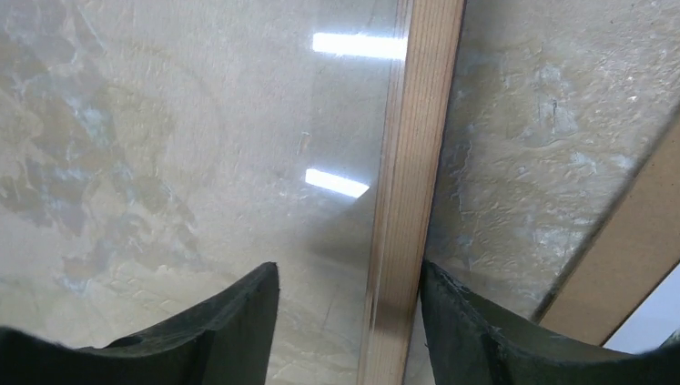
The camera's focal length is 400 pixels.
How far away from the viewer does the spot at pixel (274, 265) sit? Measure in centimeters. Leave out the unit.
14.0
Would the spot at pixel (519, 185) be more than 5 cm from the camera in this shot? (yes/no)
yes
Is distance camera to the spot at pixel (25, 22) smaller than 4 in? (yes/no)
no
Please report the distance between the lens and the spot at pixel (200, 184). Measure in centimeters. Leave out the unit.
17.2
